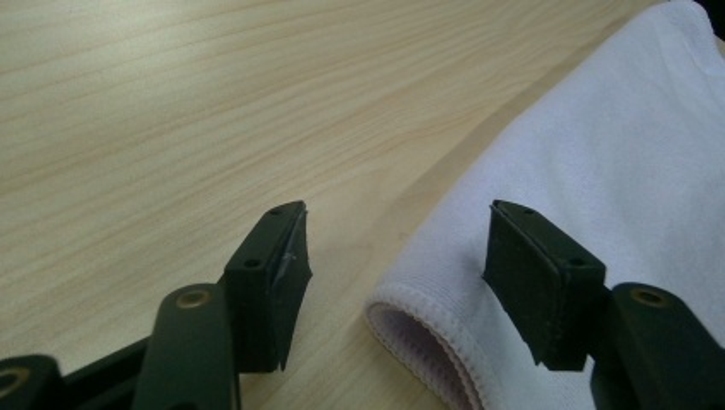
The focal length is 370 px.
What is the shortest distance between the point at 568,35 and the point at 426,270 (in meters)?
0.260

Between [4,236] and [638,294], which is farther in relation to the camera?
[4,236]

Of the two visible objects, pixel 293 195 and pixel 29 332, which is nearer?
pixel 29 332

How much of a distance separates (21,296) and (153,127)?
0.068 meters

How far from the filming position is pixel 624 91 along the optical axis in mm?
224

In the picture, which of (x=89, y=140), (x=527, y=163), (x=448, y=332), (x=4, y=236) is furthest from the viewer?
(x=527, y=163)

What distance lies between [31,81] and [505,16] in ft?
0.871

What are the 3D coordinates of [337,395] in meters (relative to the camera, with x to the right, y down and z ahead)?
(-0.008, 0.058, 0.114)

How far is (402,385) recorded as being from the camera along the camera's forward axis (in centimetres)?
11.6

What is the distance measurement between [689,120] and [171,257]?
30.5 cm

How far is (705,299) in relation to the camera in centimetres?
17.5

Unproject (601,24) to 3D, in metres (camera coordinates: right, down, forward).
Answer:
(0.190, -0.144, 0.293)

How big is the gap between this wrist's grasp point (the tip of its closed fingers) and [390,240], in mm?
32

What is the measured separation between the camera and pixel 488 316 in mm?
96

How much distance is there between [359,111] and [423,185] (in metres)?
0.046

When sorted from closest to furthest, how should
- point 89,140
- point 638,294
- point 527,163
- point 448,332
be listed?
1. point 638,294
2. point 448,332
3. point 89,140
4. point 527,163

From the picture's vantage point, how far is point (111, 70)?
14.7 cm

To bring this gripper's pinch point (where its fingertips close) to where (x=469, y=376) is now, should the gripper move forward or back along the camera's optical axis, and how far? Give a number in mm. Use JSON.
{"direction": "back", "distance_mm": 24}

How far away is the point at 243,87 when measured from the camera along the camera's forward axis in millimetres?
161

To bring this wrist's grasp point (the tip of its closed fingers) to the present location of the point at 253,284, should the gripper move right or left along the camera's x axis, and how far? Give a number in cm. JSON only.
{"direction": "left", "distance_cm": 3.0}

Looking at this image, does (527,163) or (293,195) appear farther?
(527,163)

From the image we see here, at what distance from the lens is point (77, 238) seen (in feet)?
0.375

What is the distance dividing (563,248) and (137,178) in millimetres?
132

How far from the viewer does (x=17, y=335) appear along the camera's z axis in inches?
3.91

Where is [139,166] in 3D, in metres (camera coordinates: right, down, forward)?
(-0.079, -0.014, 0.131)

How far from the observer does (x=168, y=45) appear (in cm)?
16.1

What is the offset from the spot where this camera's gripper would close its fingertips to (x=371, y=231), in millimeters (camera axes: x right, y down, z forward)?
(-6, 3, 31)
